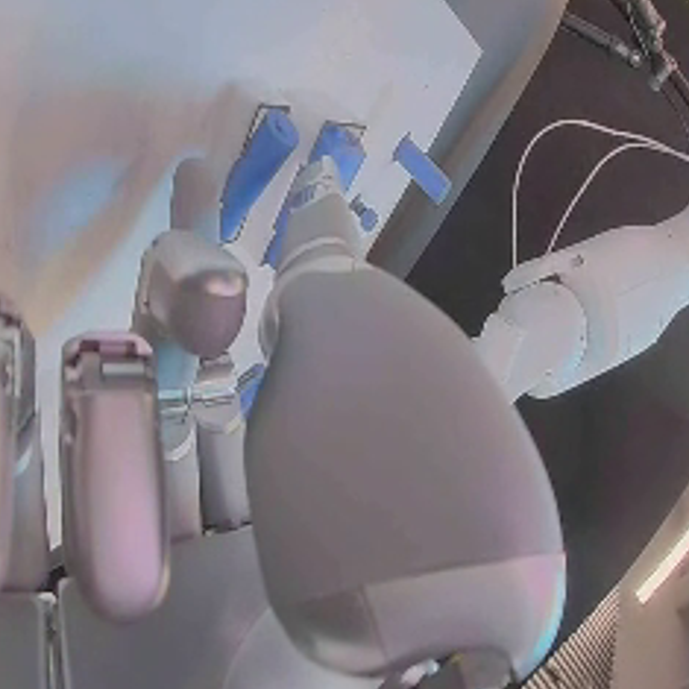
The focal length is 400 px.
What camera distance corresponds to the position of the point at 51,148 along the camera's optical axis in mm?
79

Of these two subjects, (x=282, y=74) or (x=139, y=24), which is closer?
(x=139, y=24)

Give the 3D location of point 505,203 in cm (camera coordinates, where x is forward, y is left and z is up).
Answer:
(67.8, -29.7, 19.4)

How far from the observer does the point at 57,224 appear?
0.095 m

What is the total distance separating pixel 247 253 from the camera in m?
0.186

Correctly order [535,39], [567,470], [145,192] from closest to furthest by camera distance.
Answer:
[145,192] → [535,39] → [567,470]

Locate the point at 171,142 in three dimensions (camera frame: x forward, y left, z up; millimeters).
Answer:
(114, 56, 53)

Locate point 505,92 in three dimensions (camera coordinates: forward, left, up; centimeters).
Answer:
(51.0, -24.5, 28.1)

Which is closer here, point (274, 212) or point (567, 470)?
point (274, 212)

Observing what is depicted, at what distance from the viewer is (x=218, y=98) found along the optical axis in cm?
11.8

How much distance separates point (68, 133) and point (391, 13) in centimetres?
15.8

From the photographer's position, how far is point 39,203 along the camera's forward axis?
3.38 inches

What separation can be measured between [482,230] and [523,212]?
80mm

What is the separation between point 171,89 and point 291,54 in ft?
0.177

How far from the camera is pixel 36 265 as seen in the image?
0.319 ft

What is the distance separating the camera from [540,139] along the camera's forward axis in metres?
0.636

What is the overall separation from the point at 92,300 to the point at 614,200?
76.2 cm

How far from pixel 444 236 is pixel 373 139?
20.66 inches

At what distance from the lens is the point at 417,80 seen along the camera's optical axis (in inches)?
9.45

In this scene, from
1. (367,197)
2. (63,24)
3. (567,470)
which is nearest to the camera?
(63,24)

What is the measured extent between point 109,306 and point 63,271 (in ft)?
0.103

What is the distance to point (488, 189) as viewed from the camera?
68.4cm

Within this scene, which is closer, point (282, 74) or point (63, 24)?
point (63, 24)
